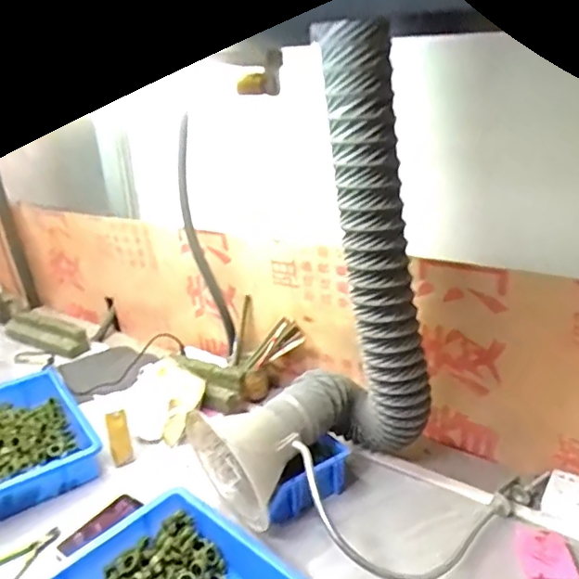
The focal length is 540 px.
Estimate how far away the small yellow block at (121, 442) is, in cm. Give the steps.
Endpoints: (114, 411), (124, 465)
True span ≈ 10.8 cm
Span in pixels = √((124 − 114)² + (465 − 411)²) = 55 px
Depth = focal length × true span / span in pixels = 540 × 10.8 / 55 = 106.0 cm
